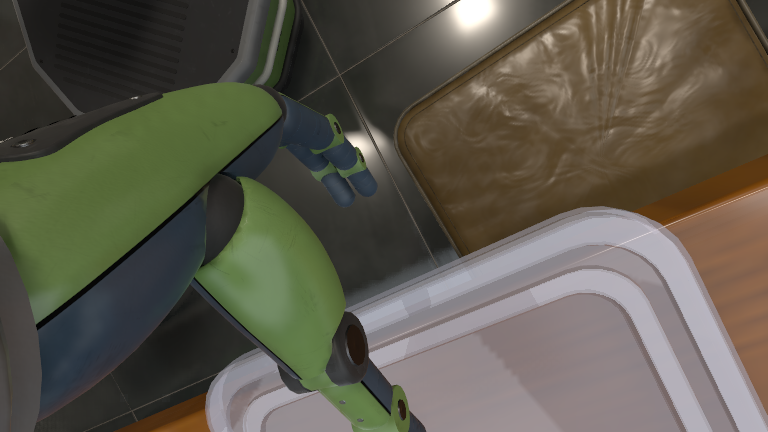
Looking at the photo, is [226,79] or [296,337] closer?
[296,337]

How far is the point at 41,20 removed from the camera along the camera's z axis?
2.618 ft

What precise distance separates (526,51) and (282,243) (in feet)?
1.516

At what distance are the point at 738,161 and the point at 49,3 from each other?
1.278 meters

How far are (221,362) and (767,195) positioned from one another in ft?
4.264

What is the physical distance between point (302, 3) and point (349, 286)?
0.777 meters

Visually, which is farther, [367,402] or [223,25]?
[223,25]

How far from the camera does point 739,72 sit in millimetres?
398

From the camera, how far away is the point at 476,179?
47.0 cm

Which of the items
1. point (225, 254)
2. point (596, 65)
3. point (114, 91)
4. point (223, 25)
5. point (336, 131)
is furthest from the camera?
point (114, 91)

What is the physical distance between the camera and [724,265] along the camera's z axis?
16.9cm

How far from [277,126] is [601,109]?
1.481 feet

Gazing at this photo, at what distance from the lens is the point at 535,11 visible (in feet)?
2.730

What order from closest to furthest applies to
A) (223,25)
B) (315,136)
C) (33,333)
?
(33,333) < (315,136) < (223,25)

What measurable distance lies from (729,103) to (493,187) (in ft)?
0.894

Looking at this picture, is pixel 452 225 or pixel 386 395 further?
pixel 452 225

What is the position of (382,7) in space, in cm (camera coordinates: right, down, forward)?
(-0.4, -52.7, 89.8)

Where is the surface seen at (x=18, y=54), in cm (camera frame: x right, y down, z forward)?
(-117.0, -51.7, 113.7)

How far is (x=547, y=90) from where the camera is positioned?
0.439 meters

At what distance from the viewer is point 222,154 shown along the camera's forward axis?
8.0cm

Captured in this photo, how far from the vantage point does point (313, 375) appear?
0.098 meters

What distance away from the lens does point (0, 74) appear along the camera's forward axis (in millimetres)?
1162

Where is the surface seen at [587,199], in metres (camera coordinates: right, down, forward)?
(0.258, -0.021, 0.450)
